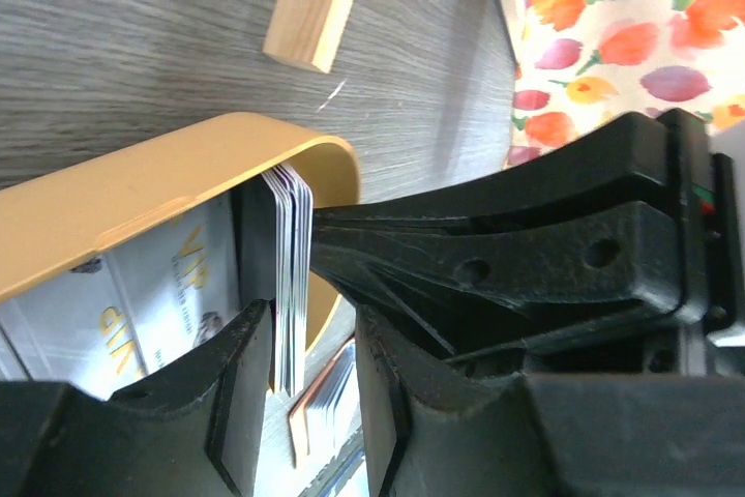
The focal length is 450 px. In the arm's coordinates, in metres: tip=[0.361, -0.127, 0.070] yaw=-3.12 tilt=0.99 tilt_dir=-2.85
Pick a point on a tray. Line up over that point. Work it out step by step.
Tray: pixel (87, 233)
Spot straight below the gripper: (234, 268)
Gap right in the image ≈ -0.057 m
Gap up in the image ≈ 0.056 m
Image right, in the arm's axes = (cos(yaw), sin(yaw)) = (cos(-3.12), sin(-3.12)) = (-1.000, -0.022)
Image up, in the arm's axes = (-sin(yaw), cos(yaw)) = (0.022, -1.000)
Move = gap right × image right + gap up × image up = -0.057 × (-1.000, -0.022) + 0.056 × (0.022, -1.000) = (0.058, -0.055) m
New position = tip + move = (0.361, -0.127) + (0.058, -0.055) = (0.419, -0.182) m
Distance to move = √(0.058² + (-0.055)²) = 0.080 m
Lined up before moving (within 0.02 m)? 0.080 ≥ 0.02, so no
